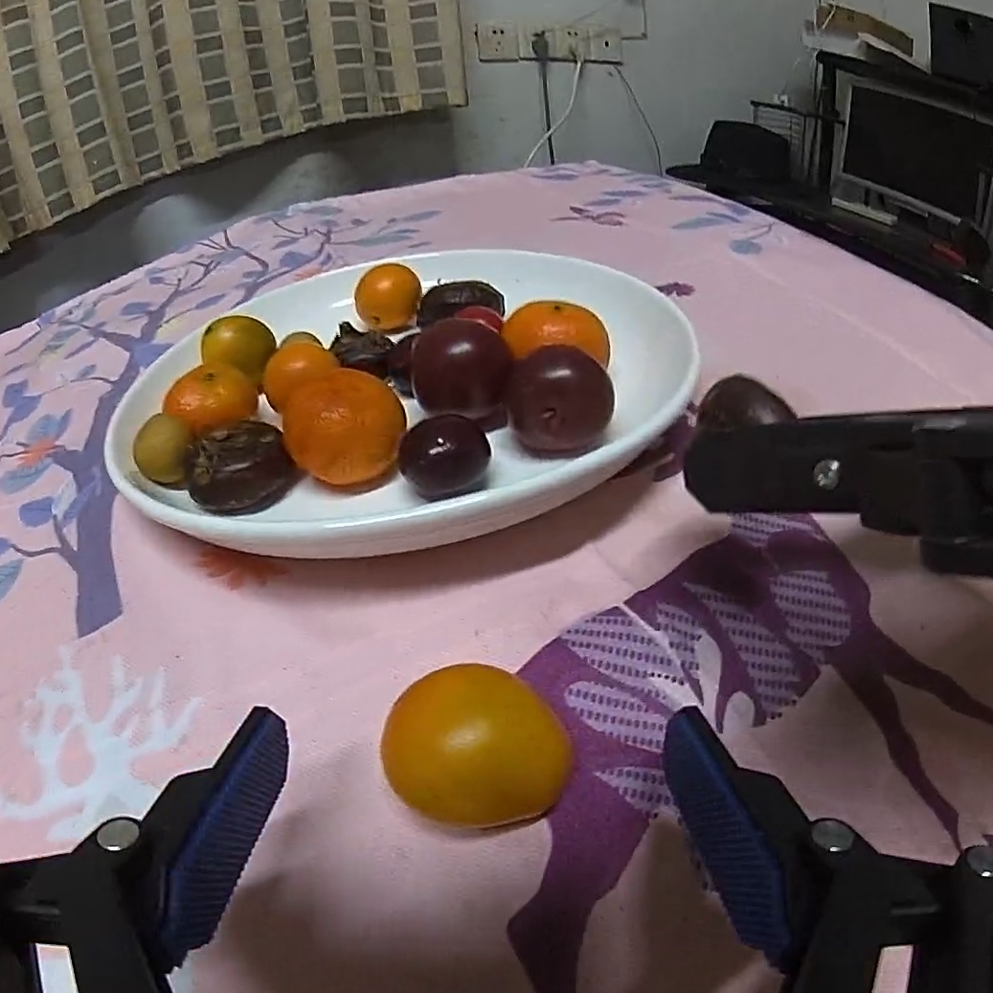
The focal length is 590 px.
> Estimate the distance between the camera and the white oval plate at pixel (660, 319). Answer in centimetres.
24.0 cm
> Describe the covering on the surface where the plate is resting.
pink patterned tablecloth
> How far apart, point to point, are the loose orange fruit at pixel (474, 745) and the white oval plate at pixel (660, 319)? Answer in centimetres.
21.1 cm
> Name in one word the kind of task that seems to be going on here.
sorting
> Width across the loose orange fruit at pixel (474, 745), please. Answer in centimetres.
4.0 cm
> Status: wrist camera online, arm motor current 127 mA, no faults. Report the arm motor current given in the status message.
127 mA
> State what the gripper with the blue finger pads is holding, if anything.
nothing yet
